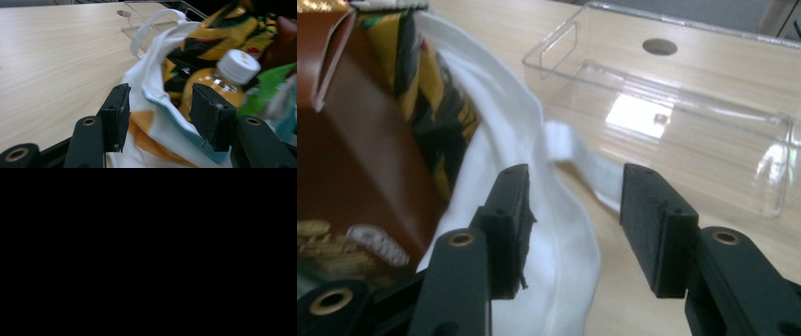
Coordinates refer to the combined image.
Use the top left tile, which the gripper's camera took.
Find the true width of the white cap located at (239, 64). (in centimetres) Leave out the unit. 3.1
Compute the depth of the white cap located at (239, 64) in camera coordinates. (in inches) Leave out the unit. 5.2
